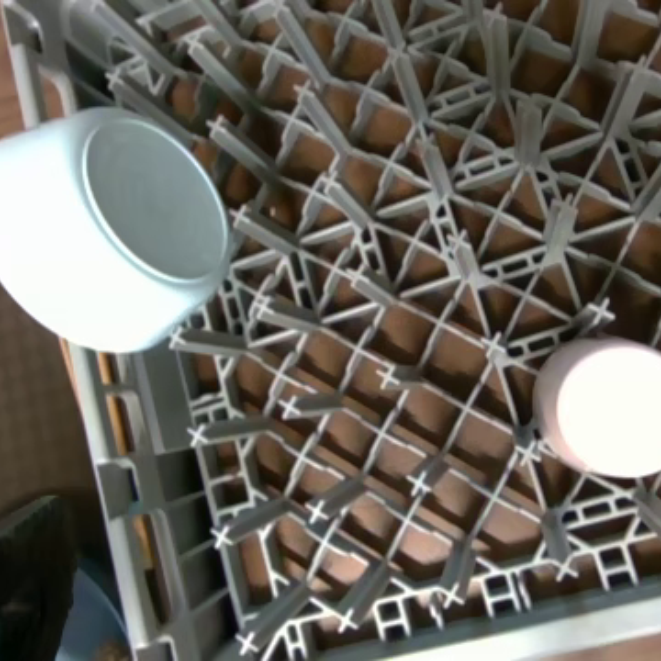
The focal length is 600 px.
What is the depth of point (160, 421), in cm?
36.2
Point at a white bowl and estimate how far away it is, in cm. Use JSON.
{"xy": [96, 202], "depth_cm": 24.3}
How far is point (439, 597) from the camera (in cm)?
35.5
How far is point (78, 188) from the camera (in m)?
0.241
